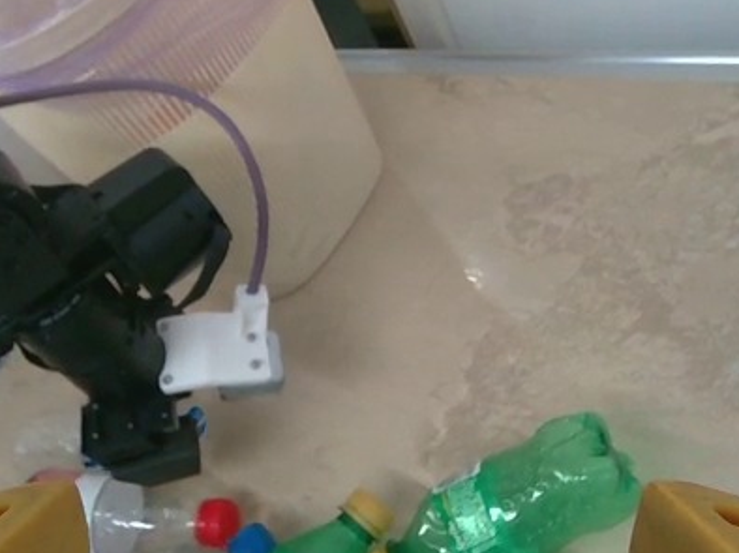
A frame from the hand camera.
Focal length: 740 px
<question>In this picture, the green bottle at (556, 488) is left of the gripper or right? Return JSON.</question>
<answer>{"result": "right"}</answer>
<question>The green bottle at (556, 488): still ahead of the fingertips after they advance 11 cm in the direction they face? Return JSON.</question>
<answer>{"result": true}</answer>
